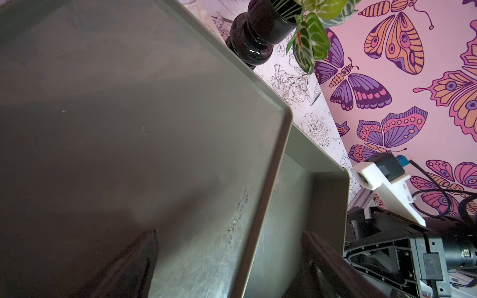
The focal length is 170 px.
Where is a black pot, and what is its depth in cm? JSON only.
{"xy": [259, 29], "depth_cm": 30.4}
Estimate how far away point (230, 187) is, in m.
0.14
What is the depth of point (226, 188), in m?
0.14
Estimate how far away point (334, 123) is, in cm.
68.0
